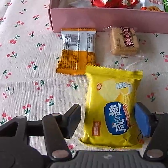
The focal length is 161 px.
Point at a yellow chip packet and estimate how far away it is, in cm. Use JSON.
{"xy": [111, 108], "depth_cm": 15.3}
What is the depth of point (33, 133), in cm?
8.7
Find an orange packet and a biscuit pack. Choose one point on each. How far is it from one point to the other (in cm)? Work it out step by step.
Orange packet: pixel (77, 51), depth ~ 19.9 cm
Biscuit pack: pixel (124, 41), depth ~ 20.9 cm
Difference in the image plane ~ 6.2 cm
Depth difference = 20.9 - 19.9 = 1.0 cm
Total distance = sqrt(difference in the image plane**2 + depth difference**2) = sqrt(6.2**2 + 1.0**2) = 6.3 cm
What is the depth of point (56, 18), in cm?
20.2
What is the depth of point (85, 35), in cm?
21.5
